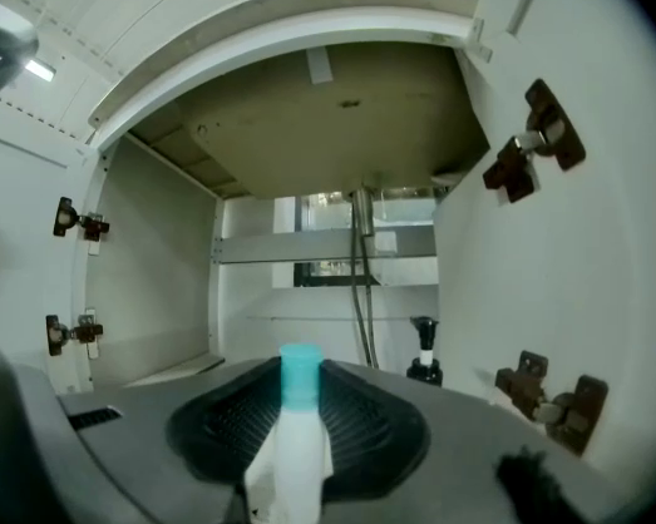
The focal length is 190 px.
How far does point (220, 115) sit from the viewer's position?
0.190 meters

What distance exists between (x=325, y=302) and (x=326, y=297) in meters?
0.015

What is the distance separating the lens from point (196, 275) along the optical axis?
0.461 m

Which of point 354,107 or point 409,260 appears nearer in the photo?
point 354,107

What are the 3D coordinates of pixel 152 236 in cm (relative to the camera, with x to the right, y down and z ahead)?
(-38.8, -6.0, 31.5)

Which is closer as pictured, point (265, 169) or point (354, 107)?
point (354, 107)

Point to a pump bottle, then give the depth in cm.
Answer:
(423, 359), 11.5 cm

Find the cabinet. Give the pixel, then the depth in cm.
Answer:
[152,306], 30.9 cm

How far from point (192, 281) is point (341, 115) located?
1.710 feet

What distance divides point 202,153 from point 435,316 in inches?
29.26

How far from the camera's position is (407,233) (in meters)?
0.488

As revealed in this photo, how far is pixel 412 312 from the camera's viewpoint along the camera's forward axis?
0.506 m

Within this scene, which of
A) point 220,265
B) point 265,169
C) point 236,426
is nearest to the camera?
point 236,426

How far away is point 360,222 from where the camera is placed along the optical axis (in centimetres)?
33.4

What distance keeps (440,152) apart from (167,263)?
23.98 inches

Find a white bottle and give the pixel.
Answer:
(295, 469)

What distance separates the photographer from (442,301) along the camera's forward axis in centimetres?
28.4

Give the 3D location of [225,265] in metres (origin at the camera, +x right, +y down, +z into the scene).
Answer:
(-0.346, 0.010, 0.579)

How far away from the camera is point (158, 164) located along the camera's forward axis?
12.37 inches

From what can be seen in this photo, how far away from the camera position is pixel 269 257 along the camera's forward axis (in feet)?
1.737
